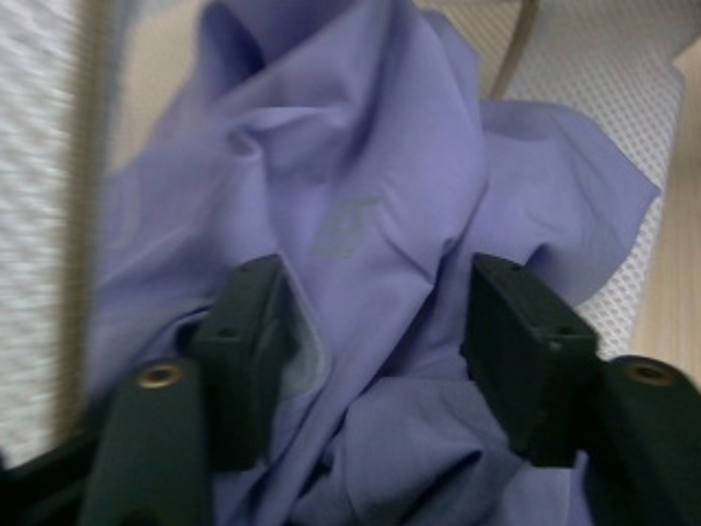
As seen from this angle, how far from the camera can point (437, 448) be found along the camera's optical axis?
9.3cm

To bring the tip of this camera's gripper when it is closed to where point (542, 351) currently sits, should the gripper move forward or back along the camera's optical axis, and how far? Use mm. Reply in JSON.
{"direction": "back", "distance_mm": 44}

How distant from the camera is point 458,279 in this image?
11.1cm

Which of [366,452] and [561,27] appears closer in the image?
[366,452]

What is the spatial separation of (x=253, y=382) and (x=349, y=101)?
2.94 inches

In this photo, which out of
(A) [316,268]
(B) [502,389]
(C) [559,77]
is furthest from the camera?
(C) [559,77]

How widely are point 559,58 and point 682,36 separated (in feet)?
0.183

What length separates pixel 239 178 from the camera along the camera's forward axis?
0.101 meters

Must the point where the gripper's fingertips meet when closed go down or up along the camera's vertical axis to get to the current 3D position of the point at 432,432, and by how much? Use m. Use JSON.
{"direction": "down", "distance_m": 0.026}

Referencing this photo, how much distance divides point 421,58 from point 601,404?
0.081 meters

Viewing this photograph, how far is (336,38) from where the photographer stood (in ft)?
0.389

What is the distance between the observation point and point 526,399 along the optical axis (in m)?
0.074

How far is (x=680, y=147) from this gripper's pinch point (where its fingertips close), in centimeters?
24.0

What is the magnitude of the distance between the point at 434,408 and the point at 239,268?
0.163 feet

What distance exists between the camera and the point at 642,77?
0.675 feet

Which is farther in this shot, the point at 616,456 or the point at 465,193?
the point at 465,193

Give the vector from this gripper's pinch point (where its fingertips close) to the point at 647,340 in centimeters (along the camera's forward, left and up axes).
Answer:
(9.1, -12.0, -2.5)

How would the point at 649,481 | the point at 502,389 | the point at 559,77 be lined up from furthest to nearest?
the point at 559,77, the point at 502,389, the point at 649,481

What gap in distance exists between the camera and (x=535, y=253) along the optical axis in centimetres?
11.9

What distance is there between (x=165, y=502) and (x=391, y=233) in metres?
0.069

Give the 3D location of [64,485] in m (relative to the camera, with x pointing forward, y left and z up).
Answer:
(0.059, 0.037, -0.029)

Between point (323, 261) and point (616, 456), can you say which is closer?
point (616, 456)

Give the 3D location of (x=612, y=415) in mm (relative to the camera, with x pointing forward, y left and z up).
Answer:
(62, -34, -20)

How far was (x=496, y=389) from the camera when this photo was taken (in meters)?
0.085

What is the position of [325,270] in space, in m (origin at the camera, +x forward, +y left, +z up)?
(0.103, 0.006, -0.002)

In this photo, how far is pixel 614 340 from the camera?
0.640 feet

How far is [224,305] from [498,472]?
0.201 ft
